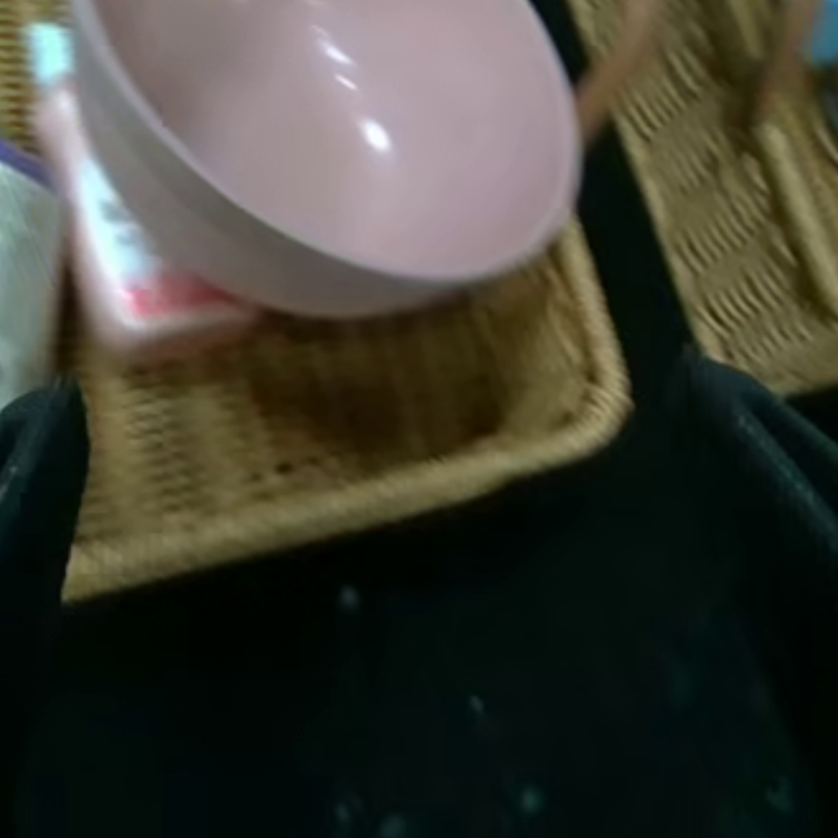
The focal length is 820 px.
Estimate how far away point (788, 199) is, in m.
0.285
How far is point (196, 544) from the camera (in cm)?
20.4
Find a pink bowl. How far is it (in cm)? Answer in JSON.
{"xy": [328, 102], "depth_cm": 25.7}
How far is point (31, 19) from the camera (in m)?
0.295
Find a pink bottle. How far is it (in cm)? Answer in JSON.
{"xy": [158, 316], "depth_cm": 24.4}
